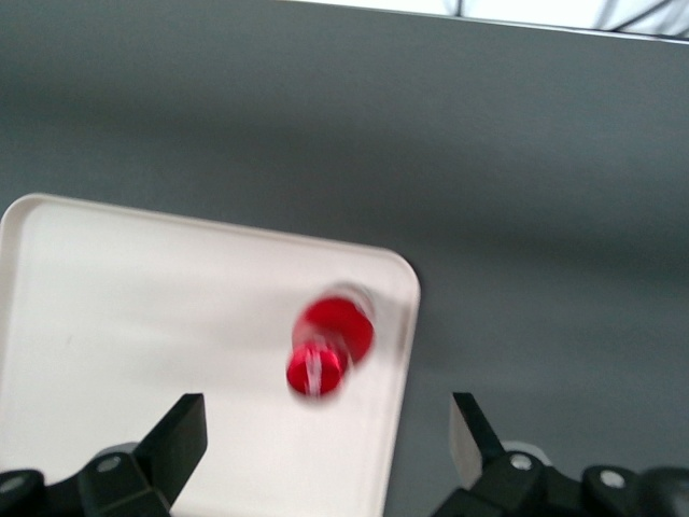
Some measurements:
Question: What's the camera's distance to pixel (x=337, y=285), in centimetres? Just the number.
Answer: 38.2

Question: Tell me the distance from the camera to pixel (x=392, y=467). Measure in centimetres. Just the number.
Answer: 38.3

Question: How far into the scene is pixel (x=308, y=163), counting from the camera, in centimetres? Just the number.
Answer: 38.1

Question: Distance between pixel (x=308, y=163) and pixel (x=392, y=467) please
Measure in centimetres. Just the number.
Answer: 29.3

